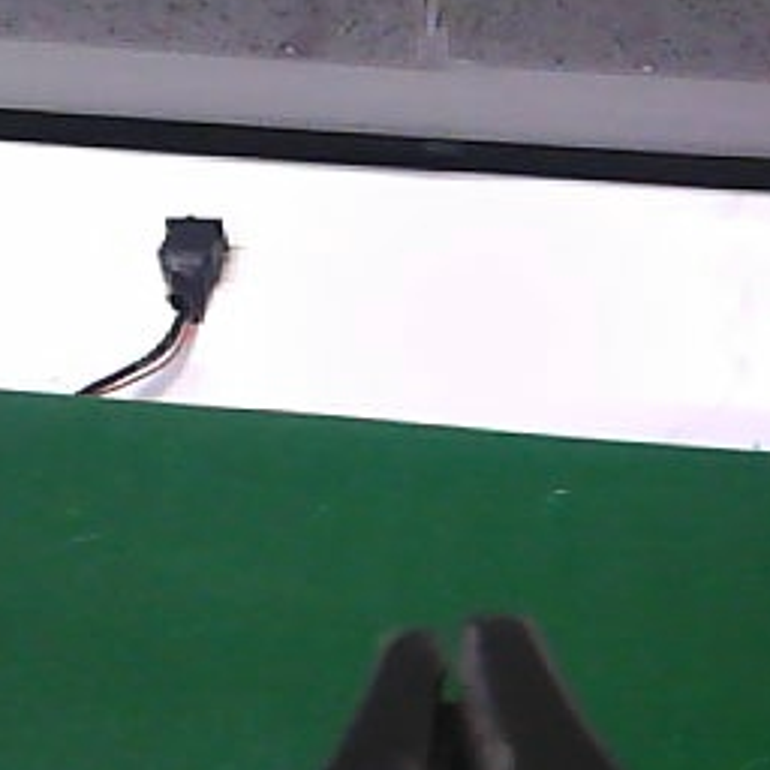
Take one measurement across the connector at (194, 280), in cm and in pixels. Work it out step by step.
True size: about 3.8 cm
Edges: (194, 218), (194, 323)
Apparent size = 323 - 218 = 105 px
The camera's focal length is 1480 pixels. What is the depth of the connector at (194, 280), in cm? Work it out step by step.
Depth = focal length * true size / apparent size = 1480 * 3.8 / 105 = 53.6 cm
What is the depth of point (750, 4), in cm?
46.4
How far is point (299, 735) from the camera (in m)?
0.323
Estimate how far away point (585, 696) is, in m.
0.325
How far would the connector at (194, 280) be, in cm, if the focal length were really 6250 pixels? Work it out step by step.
Depth = focal length * true size / apparent size = 6250 * 3.8 / 105 = 226.2 cm
